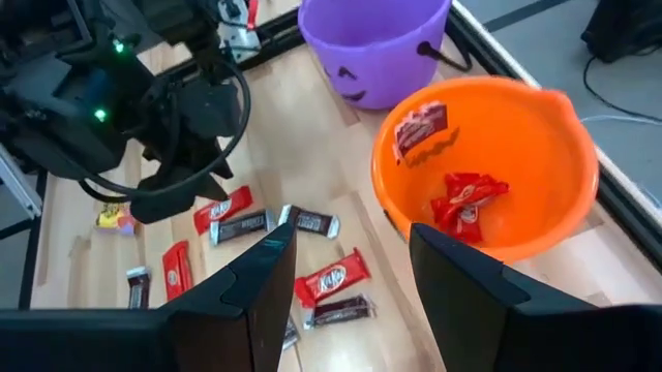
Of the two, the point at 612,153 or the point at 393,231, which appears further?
the point at 612,153

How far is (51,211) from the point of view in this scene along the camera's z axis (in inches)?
21.73

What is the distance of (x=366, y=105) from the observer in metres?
0.456

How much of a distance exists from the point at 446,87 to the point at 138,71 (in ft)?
0.898

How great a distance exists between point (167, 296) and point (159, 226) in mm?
106

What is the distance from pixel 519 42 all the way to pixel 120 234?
1.695 meters

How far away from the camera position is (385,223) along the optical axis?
0.403 metres

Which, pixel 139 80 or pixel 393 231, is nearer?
pixel 139 80

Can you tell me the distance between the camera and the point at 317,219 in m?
0.421

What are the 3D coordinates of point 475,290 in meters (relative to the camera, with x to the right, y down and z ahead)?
(0.031, 0.022, 0.070)

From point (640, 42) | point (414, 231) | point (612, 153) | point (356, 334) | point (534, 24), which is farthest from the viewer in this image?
point (534, 24)

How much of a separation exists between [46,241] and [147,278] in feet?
0.732

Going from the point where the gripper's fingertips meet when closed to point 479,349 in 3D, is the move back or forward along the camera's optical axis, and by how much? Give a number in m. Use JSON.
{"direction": "back", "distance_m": 0.039}

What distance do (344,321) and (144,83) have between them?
0.308m

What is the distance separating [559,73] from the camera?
138.2 centimetres

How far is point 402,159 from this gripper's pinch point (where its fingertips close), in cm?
24.6

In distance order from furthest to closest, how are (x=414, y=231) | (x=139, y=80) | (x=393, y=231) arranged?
(x=393, y=231), (x=139, y=80), (x=414, y=231)

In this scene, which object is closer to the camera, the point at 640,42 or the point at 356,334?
the point at 356,334

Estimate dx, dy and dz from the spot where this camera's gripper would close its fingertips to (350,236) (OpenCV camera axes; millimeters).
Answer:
(14, 44, 298)

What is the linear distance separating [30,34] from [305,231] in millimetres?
310

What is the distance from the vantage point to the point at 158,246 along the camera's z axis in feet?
1.534

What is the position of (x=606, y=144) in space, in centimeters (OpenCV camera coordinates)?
(100.4, -14.5, 120.8)

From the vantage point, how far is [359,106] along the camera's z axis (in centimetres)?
46.8

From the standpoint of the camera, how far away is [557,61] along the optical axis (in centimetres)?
141.2

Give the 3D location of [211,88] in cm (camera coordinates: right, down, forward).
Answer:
(-12.0, -9.7, 34.0)

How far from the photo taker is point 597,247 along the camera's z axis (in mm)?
335

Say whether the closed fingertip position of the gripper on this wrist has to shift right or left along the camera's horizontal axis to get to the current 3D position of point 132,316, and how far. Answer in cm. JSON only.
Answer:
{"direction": "left", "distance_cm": 3.1}
